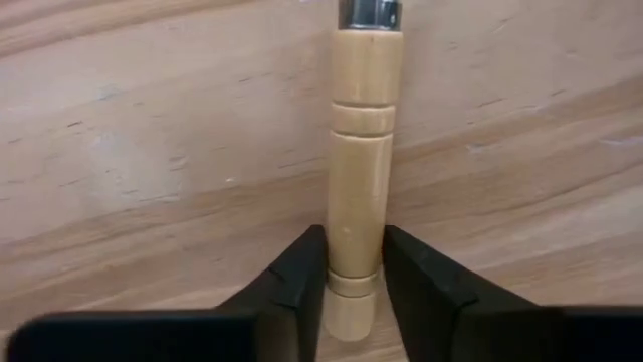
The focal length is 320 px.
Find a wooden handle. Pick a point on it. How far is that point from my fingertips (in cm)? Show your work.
Where the fingertips would meet: pixel (358, 236), depth ≈ 10.9 cm
Wooden handle: pixel (367, 49), depth ≈ 7.9 cm
Ahead = object depth - fingertip depth = 7.9 - 10.9 = -3.0 cm
Right of the fingertips ≈ -0.1 cm
Down from the fingertips ≈ -5.1 cm
Total distance = √(ahead² + right² + down²) = √((-3.0)² + (-0.1)² + (-5.1)²) = 5.9 cm
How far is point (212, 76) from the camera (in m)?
0.10
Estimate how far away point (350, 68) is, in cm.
8.2
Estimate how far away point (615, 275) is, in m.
0.12
